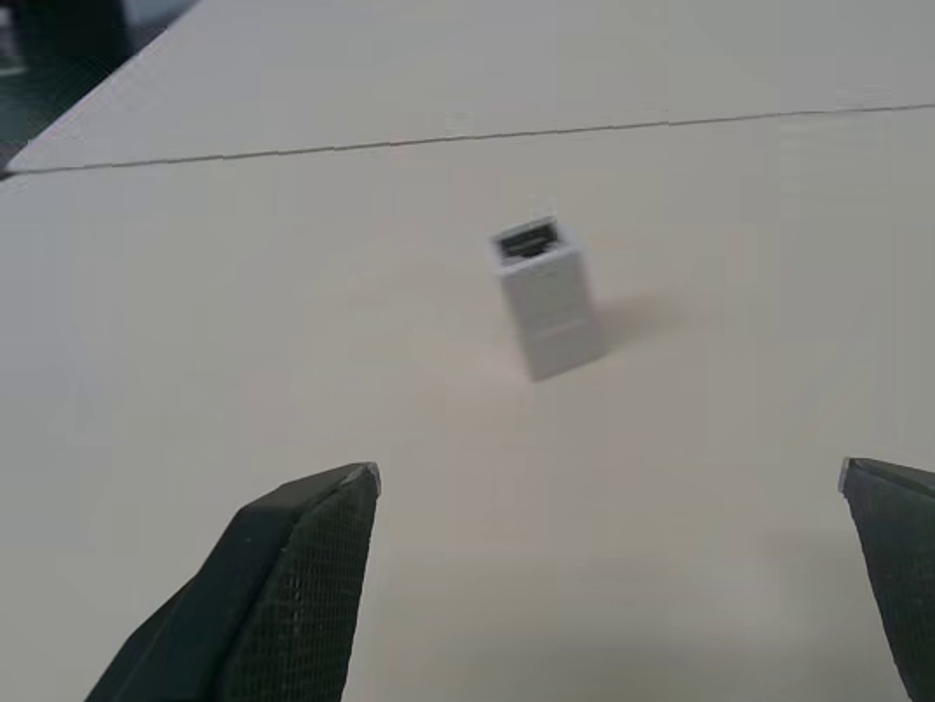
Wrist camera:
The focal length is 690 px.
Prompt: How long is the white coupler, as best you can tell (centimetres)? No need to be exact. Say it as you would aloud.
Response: four centimetres

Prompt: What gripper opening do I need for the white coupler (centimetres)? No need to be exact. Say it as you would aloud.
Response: two centimetres

